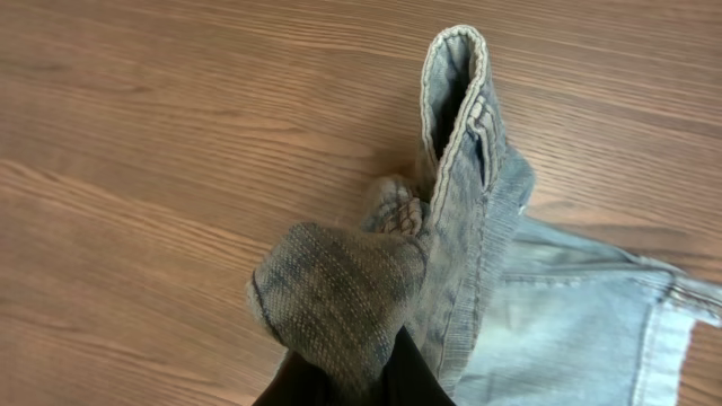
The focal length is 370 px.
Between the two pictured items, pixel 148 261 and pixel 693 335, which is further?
pixel 148 261

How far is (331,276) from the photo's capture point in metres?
0.077

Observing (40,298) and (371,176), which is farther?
(40,298)

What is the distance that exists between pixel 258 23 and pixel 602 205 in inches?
14.63

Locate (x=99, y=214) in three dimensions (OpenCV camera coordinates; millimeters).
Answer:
(-294, 12, 407)

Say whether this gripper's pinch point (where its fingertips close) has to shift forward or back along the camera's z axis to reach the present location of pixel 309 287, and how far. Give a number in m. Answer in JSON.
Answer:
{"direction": "back", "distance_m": 0.020}

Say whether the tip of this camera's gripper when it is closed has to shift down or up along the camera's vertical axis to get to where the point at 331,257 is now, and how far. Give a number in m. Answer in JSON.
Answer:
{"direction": "up", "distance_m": 0.022}

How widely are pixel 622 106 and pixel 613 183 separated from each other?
0.067 m

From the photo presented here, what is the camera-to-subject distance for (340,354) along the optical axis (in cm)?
7.1

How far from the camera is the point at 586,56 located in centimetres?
32.1

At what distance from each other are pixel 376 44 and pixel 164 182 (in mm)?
264

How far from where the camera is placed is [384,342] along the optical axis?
2.93 inches

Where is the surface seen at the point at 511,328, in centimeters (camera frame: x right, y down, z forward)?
(13.6, 11.4, 33.3)

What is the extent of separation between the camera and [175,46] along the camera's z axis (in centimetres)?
38.5

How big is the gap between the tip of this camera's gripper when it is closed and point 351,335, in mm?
24

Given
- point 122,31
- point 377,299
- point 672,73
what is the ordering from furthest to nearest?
point 122,31 > point 672,73 > point 377,299

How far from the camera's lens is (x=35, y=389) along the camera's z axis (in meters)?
0.429

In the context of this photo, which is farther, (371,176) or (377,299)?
(371,176)

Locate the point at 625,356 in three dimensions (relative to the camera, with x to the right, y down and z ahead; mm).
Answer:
(234, 136, 322)

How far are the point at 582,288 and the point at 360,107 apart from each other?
26.2 cm

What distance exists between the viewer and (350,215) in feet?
1.182

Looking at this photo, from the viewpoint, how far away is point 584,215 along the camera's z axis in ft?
1.069

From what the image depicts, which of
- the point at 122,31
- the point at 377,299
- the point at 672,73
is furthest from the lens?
the point at 122,31

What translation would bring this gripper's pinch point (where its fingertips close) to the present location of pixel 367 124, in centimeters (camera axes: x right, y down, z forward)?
(0.5, -11.1, 26.0)

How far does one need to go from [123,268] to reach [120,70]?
21.9cm

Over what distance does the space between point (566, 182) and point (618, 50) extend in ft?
0.401

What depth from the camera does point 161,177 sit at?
15.46 inches
